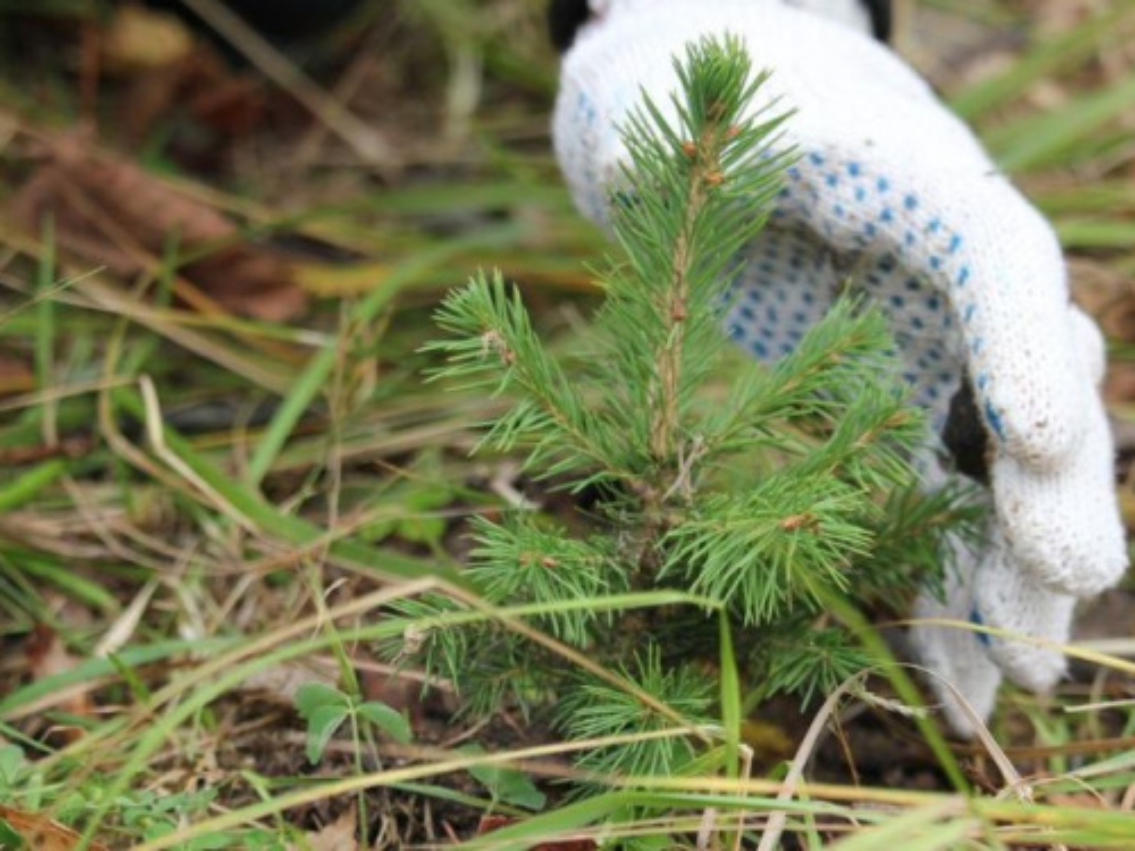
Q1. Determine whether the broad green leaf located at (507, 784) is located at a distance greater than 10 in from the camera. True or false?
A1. True

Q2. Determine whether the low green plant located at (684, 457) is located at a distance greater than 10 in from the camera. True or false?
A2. True

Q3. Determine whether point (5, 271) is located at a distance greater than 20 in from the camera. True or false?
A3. True

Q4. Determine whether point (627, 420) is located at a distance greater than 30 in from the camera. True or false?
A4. False

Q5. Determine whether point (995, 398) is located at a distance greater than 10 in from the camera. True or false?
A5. True

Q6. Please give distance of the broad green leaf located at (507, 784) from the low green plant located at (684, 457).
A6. 3.6 in

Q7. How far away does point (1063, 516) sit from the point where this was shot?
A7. 22.2 in

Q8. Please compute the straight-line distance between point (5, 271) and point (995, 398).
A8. 16.1 in

